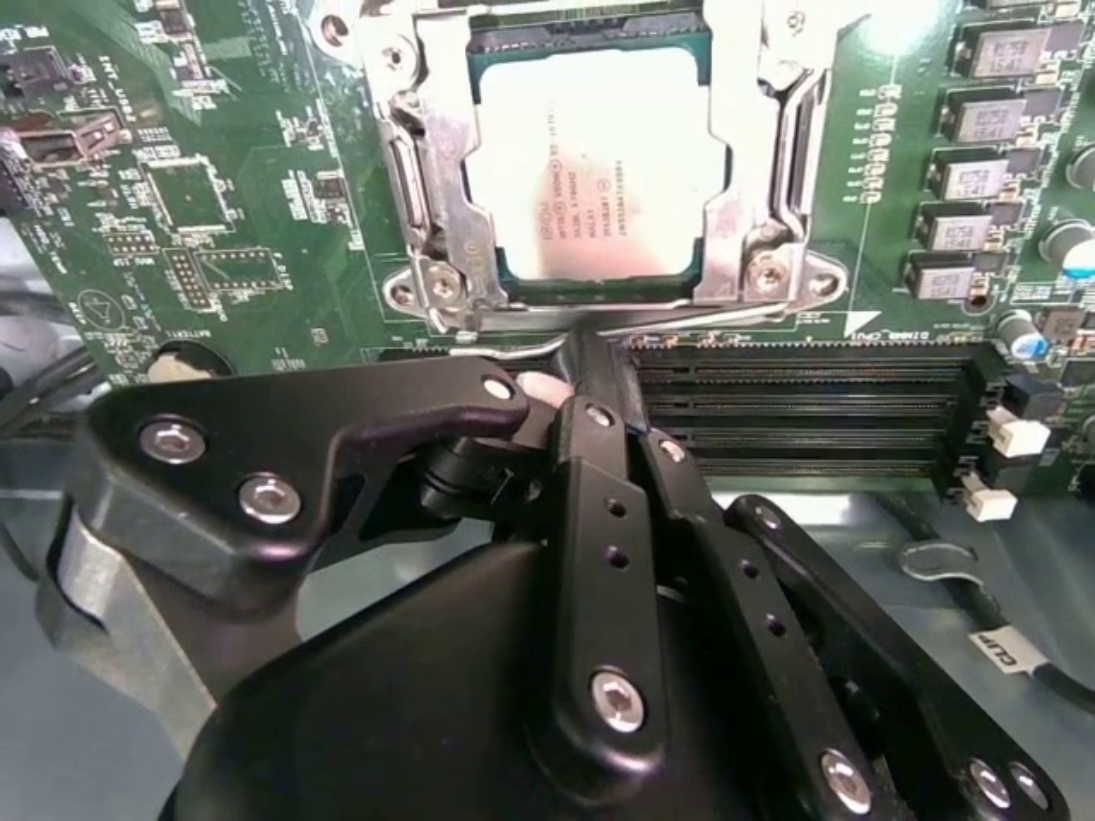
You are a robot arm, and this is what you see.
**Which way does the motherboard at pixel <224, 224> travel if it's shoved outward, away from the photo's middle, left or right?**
left

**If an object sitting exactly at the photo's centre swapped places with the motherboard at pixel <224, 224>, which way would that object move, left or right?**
left

